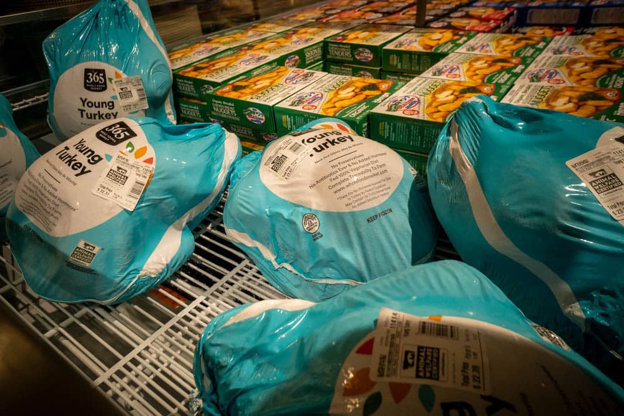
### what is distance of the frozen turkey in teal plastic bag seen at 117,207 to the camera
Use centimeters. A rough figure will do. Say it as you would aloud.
Fifty-seven centimetres

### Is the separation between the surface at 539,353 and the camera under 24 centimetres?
No

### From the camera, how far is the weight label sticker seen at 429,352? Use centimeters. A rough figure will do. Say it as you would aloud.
Thirty-six centimetres

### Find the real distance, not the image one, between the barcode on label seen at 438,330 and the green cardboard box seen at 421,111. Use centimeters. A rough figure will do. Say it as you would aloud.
Thirty-seven centimetres

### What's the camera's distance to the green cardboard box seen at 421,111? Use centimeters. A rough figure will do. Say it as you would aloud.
Sixty-four centimetres

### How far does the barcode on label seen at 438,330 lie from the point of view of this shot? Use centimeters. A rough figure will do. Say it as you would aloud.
Thirty-seven centimetres

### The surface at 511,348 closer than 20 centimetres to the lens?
No

